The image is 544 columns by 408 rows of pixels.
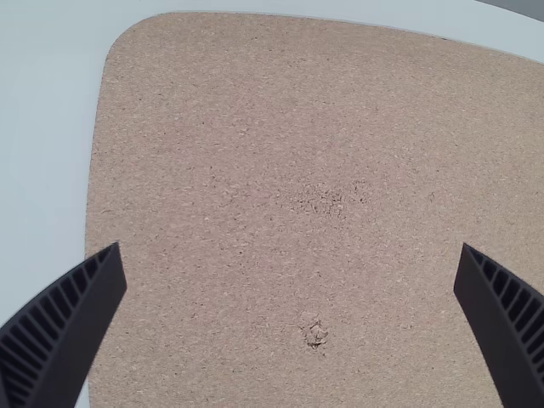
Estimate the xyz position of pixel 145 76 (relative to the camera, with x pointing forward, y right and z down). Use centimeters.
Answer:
(24.5, -8.3, -7.7)

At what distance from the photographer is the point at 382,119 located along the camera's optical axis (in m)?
0.265

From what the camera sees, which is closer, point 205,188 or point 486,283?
point 486,283

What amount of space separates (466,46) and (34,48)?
11.49 inches

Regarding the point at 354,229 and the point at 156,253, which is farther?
the point at 354,229

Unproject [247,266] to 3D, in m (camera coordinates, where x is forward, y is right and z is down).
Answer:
(0.234, -0.023, 0.027)

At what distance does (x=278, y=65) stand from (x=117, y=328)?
0.170m

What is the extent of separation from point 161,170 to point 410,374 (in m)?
0.174

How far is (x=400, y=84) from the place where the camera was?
272 millimetres

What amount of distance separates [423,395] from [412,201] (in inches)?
4.38

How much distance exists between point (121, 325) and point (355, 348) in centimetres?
12.1

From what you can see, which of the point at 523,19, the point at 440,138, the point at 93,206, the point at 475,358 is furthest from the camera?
the point at 523,19

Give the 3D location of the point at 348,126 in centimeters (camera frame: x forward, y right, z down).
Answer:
(25.9, 3.1, -4.8)

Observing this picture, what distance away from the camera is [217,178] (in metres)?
0.240

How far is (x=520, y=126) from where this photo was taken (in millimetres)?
285

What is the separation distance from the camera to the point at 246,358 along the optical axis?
0.224 metres

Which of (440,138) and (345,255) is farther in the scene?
(440,138)

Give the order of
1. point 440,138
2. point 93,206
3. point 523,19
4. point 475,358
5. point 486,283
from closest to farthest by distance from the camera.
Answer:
point 486,283, point 93,206, point 475,358, point 440,138, point 523,19

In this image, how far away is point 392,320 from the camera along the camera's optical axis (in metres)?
0.241

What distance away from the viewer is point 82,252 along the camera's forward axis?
0.725 feet

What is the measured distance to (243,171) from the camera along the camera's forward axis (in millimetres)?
243

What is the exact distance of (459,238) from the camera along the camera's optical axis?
0.847 ft

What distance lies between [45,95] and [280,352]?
197 mm
